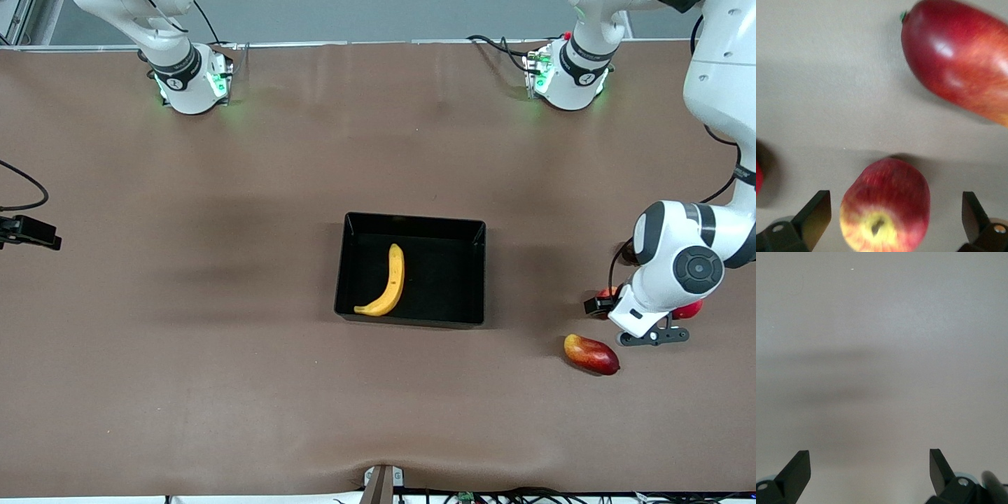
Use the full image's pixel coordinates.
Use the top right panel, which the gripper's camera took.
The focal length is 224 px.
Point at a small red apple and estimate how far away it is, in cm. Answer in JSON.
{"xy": [885, 205], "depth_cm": 14.8}
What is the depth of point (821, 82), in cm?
20.5
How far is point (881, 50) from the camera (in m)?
0.19
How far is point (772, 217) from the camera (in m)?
0.24
